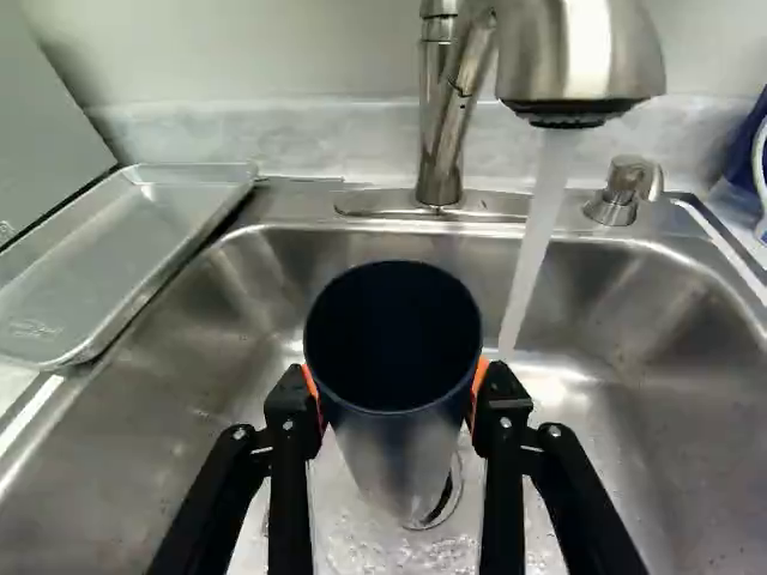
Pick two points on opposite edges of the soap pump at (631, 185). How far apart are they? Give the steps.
Physical size ≈ 7.4 cm
Edge pixels: (607, 225), (647, 160)
Apparent size = √((647 − 607)² + (225 − 160)²) = 76 px
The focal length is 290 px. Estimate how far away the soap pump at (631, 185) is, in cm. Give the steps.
Distance = focal length × physical size ÷ apparent size = 290 × 7.4 ÷ 76 = 28.2 cm
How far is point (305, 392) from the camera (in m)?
0.12
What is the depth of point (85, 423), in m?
0.22
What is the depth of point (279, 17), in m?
0.32
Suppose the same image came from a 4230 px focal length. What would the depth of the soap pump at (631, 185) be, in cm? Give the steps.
Distance = focal length × physical size ÷ apparent size = 4230 × 7.4 ÷ 76 = 411.9 cm
